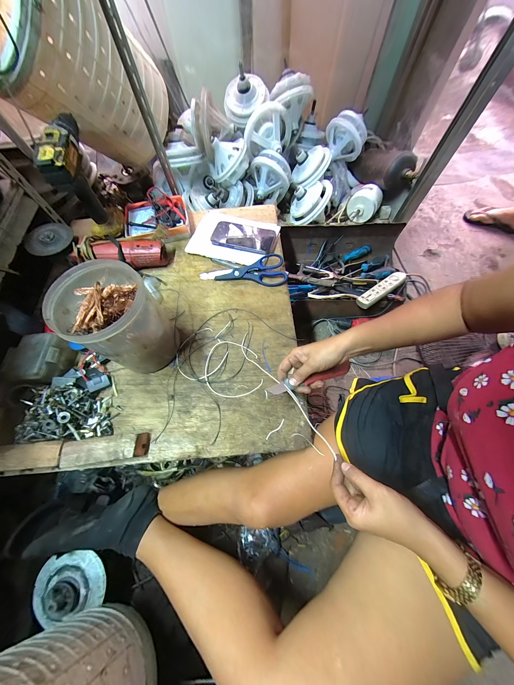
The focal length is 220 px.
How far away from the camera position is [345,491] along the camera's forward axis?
301mm

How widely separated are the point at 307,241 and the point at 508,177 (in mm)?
1361

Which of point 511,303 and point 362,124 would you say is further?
point 362,124

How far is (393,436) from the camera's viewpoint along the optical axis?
14.27 inches

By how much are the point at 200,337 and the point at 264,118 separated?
0.733 meters

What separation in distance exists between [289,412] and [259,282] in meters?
0.304

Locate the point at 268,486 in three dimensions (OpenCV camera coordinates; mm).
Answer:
(20, 257, 386)

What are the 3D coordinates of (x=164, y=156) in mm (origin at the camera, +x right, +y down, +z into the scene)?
(-243, -489, 570)

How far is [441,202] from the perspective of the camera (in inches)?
45.05

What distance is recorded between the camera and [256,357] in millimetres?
446

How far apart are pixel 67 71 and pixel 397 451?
3.103 ft

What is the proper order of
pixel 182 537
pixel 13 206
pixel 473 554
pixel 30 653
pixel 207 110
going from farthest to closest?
pixel 207 110 > pixel 13 206 > pixel 182 537 > pixel 30 653 > pixel 473 554

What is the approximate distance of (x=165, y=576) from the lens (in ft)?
1.288

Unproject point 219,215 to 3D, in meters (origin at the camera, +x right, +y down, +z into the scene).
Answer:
(-0.111, -0.371, 0.632)

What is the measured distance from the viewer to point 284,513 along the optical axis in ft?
1.212

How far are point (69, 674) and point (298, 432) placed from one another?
430 mm

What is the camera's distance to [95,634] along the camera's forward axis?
352 millimetres

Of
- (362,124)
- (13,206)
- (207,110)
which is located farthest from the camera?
(362,124)

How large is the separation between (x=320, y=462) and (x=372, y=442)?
9.6 centimetres

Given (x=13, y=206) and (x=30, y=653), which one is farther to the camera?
(x=13, y=206)

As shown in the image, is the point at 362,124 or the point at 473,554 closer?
the point at 473,554

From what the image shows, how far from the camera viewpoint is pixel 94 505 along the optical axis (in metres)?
0.511

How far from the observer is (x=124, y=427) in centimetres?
40.7
